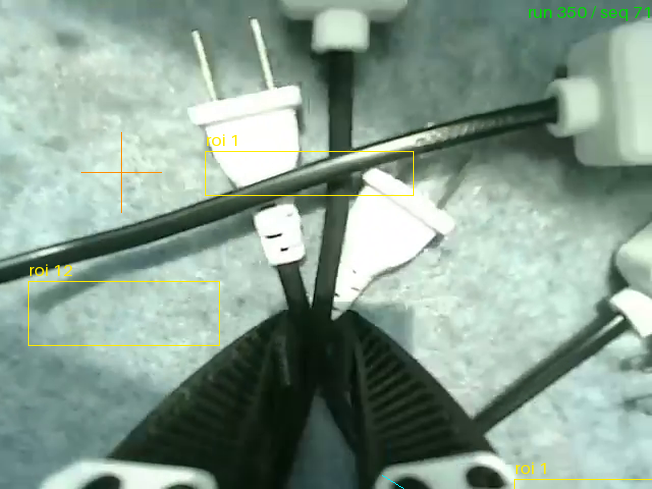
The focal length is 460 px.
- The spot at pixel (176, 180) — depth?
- ~0.105 m.
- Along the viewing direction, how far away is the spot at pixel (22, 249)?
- ~0.108 m.
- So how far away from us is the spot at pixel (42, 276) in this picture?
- ~0.109 m.
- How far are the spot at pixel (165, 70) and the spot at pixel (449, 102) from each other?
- ~0.063 m.
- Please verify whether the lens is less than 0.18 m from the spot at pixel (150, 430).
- Yes.
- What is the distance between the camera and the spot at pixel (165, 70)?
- ~0.099 m.
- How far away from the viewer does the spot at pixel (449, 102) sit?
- ~0.104 m.
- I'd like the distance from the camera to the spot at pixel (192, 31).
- ~0.099 m.
